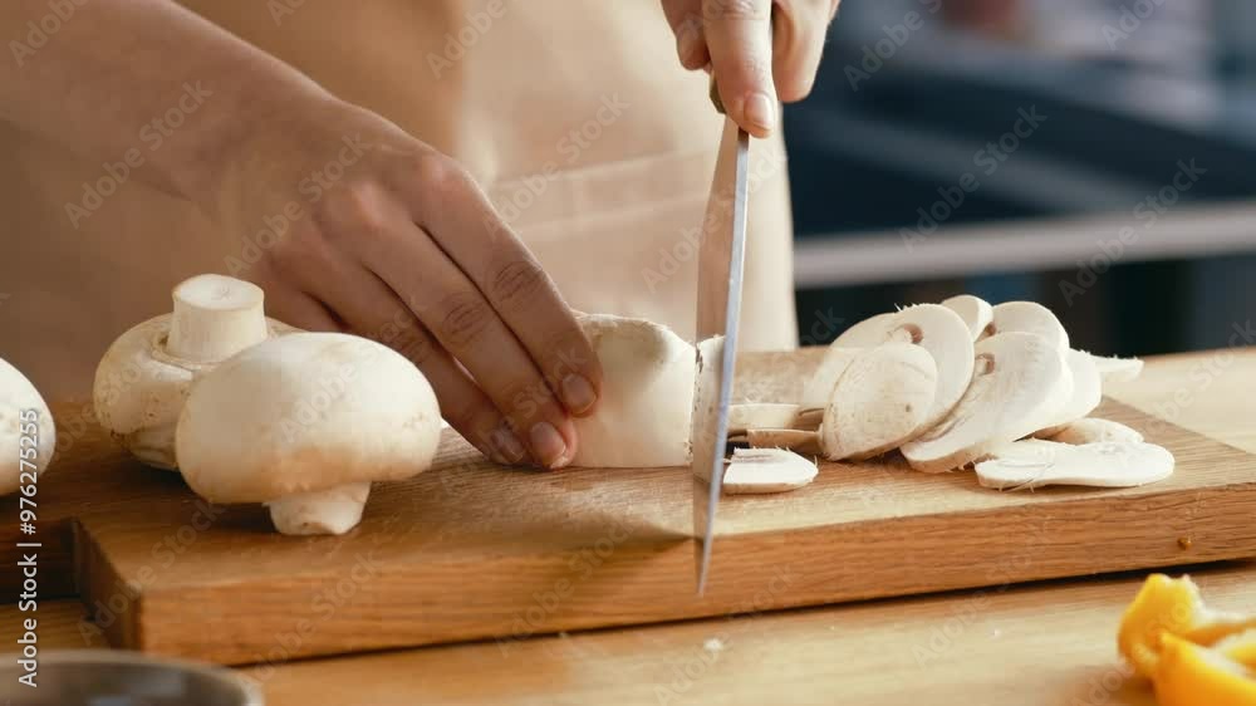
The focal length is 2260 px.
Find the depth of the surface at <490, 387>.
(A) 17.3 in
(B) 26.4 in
B
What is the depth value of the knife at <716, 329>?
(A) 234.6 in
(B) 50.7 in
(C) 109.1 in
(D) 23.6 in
D
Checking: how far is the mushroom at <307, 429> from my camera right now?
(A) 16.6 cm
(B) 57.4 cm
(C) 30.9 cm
B
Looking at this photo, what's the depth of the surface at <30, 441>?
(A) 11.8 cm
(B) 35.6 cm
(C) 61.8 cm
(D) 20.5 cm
C
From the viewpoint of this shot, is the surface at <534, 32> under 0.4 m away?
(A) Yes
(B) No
B
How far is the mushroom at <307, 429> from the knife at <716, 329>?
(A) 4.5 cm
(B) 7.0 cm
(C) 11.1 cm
C
